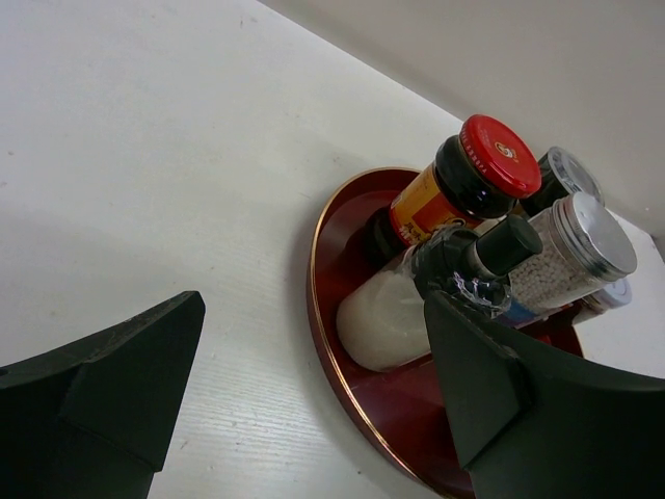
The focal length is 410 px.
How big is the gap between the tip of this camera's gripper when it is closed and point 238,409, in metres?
0.125

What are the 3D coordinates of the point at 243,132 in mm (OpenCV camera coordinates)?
(-71, -108, 355)

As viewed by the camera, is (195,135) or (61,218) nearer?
(61,218)

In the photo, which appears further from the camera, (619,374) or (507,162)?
(507,162)

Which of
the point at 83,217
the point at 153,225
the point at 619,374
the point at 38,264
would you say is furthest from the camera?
the point at 153,225

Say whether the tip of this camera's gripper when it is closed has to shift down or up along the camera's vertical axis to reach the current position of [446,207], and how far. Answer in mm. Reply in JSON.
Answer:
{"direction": "up", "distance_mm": 50}

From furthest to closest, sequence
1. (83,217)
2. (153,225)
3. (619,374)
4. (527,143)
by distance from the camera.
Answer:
(527,143) > (153,225) > (83,217) > (619,374)

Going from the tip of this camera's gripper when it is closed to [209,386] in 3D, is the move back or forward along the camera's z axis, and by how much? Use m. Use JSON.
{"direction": "forward", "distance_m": 0.087}

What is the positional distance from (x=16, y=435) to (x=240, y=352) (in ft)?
0.647

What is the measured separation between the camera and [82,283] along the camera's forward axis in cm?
23.1

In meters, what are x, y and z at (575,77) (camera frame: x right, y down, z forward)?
(0.342, -0.243, 0.547)

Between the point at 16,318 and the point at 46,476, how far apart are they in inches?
6.87

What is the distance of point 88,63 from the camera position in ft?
1.015

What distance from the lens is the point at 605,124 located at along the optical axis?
60.0 centimetres

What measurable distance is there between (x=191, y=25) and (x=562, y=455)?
1.481 ft

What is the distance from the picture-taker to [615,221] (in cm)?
25.5

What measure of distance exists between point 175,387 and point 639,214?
89.1 centimetres

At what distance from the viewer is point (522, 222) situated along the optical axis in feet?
0.679

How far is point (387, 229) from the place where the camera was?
12.68 inches

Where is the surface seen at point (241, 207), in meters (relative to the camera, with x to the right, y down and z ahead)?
(-0.064, -0.037, 0.314)

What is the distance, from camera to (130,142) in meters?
0.293

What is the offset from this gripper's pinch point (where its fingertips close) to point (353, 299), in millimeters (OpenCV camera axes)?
(25, 15, 135)

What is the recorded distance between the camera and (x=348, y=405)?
26.0cm

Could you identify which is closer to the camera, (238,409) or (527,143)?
(238,409)

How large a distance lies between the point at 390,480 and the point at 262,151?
274 millimetres

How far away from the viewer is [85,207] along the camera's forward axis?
0.253 m

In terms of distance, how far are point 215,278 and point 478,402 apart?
8.22 inches
